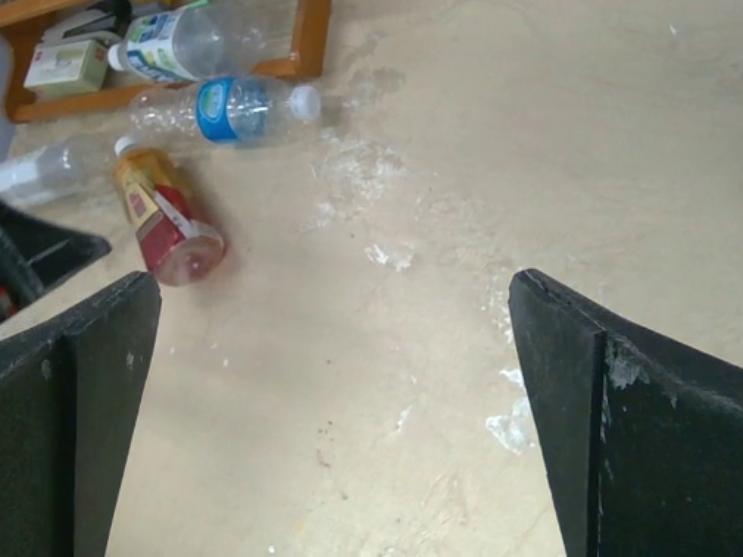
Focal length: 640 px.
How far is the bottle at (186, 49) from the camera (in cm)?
61.4
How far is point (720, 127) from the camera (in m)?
0.435
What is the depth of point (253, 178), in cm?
64.0
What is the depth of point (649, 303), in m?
0.429
